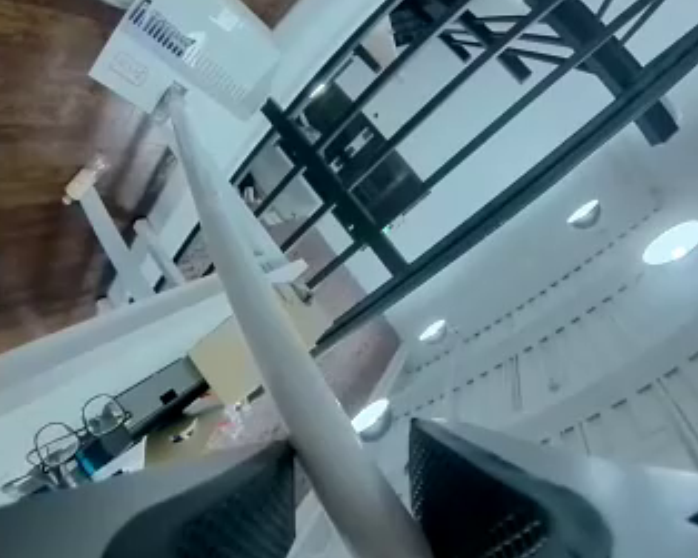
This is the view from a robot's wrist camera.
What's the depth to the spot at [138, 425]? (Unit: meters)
0.55
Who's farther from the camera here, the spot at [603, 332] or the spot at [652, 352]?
spot at [603, 332]
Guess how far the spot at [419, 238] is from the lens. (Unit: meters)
6.03
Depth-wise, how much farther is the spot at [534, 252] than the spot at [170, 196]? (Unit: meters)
3.94
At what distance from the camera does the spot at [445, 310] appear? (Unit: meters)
6.32
